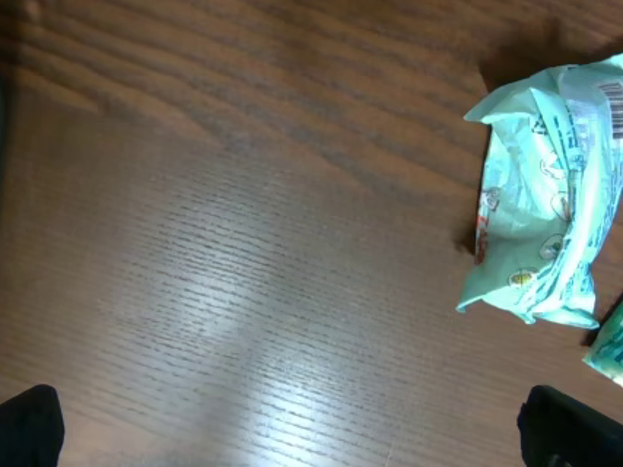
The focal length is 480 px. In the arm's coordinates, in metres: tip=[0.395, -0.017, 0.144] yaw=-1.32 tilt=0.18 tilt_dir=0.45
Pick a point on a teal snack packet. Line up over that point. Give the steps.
Teal snack packet: pixel (562, 116)
Going straight down, the gripper lands at: (297, 230)
Offset right in the picture: about 0.103 m
Offset up in the picture: about 0.058 m
Picture right, in the arm's axes = (cos(yaw), sin(yaw)) = (cos(-1.32), sin(-1.32)) = (0.248, -0.969)
Picture up, in the arm's axes = (-sin(yaw), cos(yaw)) = (0.969, 0.248)
Move = offset right * picture right + offset up * picture up = 0.103 * (0.248, -0.969) + 0.058 * (0.969, 0.248) = (0.082, -0.085) m
New position = tip + move = (0.395, -0.017) + (0.082, -0.085) = (0.477, -0.102) m
Distance to move = sqrt(0.082^2 + (-0.085)^2) = 0.118 m
Lined up before moving (within 0.02 m)? 0.118 >= 0.02, so no
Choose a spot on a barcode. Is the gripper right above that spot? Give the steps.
Barcode: pixel (613, 89)
Going straight down, the gripper lands at: (297, 230)
Offset right in the picture: about 0.128 m
Offset up in the picture: about 0.069 m
Picture right, in the arm's axes = (cos(yaw), sin(yaw)) = (cos(-1.32), sin(-1.32)) = (0.248, -0.969)
Picture up, in the arm's axes = (-sin(yaw), cos(yaw)) = (0.969, 0.248)
Move = offset right * picture right + offset up * picture up = 0.128 * (0.248, -0.969) + 0.069 * (0.969, 0.248) = (0.099, -0.107) m
New position = tip + move = (0.395, -0.017) + (0.099, -0.107) = (0.494, -0.124) m
Distance to move = sqrt(0.099^2 + (-0.107)^2) = 0.146 m
Lined up (within 0.02 m)? 0.146 >= 0.02, so no
